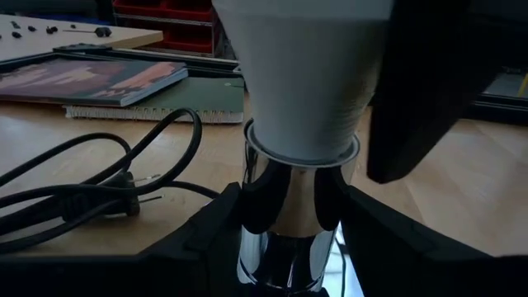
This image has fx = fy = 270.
### State the up/down offset of the green notebook from the gripper's pointing line in the gripper's frame. I need it in centimeters.
Up: 0.7 cm.

### By how much, and which way, is the book at (59, 82) off to the side of the gripper in centimeters?
Left: 24.3 cm.

### How far forward until the jaws are level with the green notebook in centimeters?
21.7 cm.

### How far sideways must you move the gripper to be aligned with the green notebook in centimeters?
Left: 7.4 cm.

### How far should the fingers shift up or down, in the wrist frame, to be in line with the book at (59, 82) in centimeters?
Up: 2.5 cm.

